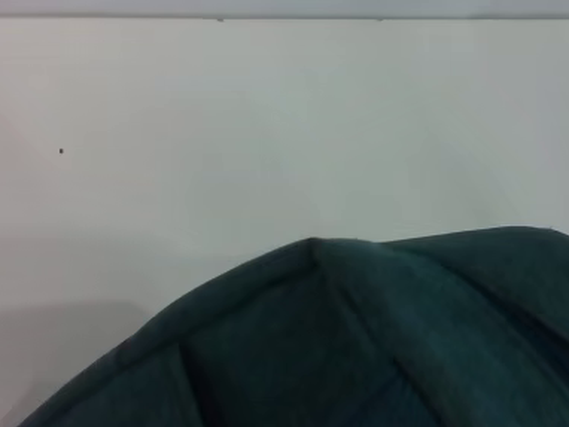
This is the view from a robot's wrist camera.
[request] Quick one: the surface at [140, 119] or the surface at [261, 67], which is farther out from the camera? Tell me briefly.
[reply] The surface at [261, 67] is further away.
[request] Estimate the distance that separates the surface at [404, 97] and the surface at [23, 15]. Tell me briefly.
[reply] My estimate is 232 millimetres.
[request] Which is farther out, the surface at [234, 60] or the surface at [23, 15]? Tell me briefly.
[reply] The surface at [234, 60] sits farther back.
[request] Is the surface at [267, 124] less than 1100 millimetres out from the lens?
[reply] yes
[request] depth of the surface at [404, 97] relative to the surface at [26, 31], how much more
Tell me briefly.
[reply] Roughly 137 millimetres.
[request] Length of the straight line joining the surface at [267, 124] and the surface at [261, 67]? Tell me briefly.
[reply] About 38 millimetres apart.
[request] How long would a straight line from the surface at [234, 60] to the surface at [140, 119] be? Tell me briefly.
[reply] I get 78 millimetres.
